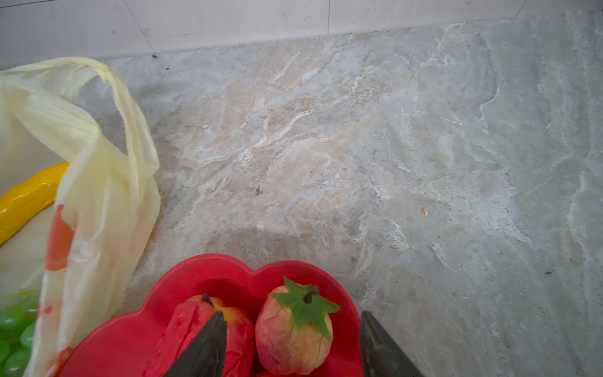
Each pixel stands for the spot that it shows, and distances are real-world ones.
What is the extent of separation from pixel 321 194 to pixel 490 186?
0.178 m

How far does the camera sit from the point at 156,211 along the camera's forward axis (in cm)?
23.4

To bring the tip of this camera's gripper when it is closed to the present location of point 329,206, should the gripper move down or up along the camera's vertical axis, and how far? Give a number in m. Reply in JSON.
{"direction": "up", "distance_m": 0.043}

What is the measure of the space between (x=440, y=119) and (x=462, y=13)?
237 millimetres

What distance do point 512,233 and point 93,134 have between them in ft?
1.298

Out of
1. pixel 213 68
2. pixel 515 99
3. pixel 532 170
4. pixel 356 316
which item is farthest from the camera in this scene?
pixel 213 68

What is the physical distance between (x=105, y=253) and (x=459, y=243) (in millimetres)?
313

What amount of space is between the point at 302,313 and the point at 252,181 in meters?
0.159

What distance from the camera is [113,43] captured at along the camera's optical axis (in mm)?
392

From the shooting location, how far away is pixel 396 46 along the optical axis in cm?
33.0

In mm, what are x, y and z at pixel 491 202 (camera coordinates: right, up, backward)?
(204, -3, -217)

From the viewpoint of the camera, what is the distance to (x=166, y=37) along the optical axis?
0.381m

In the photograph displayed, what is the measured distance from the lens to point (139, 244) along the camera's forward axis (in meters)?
0.213

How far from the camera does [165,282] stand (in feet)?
0.532

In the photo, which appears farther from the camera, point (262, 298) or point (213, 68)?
point (213, 68)

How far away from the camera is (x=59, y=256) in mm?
148

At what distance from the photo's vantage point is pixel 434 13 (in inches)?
13.86

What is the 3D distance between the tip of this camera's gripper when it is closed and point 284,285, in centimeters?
5.8

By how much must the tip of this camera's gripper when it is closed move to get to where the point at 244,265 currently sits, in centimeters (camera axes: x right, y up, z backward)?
(-3.7, 0.3, -6.7)

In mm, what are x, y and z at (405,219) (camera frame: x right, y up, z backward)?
(117, -19, -217)

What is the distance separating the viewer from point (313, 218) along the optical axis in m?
0.226

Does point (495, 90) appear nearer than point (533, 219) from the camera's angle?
No

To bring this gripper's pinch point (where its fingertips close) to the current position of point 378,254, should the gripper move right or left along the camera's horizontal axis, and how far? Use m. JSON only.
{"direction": "right", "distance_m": 0.083}

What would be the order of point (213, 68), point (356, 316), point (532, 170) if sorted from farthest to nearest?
point (213, 68) > point (532, 170) > point (356, 316)

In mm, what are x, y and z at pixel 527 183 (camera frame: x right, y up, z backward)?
(247, 16, -221)

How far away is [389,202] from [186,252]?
0.222 meters

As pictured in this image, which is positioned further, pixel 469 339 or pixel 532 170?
pixel 532 170
